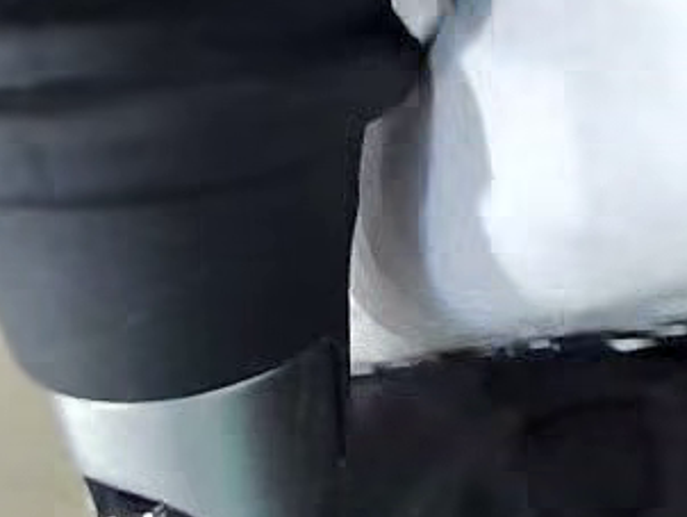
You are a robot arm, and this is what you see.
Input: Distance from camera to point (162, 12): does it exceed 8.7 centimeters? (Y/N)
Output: N.
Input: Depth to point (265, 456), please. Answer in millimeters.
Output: 73 millimeters.
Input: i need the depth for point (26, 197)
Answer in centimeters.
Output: 5.8 centimeters.
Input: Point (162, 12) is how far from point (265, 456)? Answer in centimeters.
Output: 4.3 centimeters.
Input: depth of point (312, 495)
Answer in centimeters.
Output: 7.8 centimeters.
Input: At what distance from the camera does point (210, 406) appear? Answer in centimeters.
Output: 6.8 centimeters.
